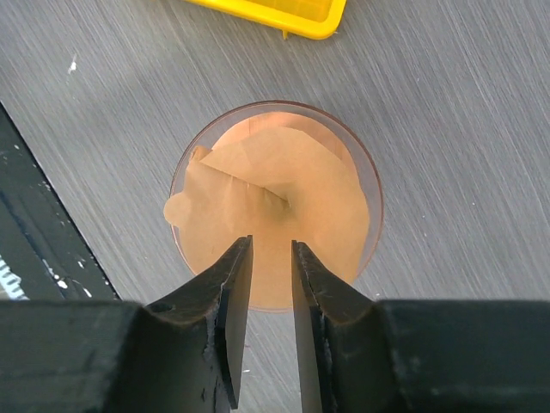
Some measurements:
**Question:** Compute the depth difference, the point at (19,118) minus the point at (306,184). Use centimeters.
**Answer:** About 23.3 cm

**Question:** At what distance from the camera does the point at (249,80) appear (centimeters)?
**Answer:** About 37.6 cm

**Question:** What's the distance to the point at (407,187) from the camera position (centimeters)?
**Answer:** About 38.6 cm

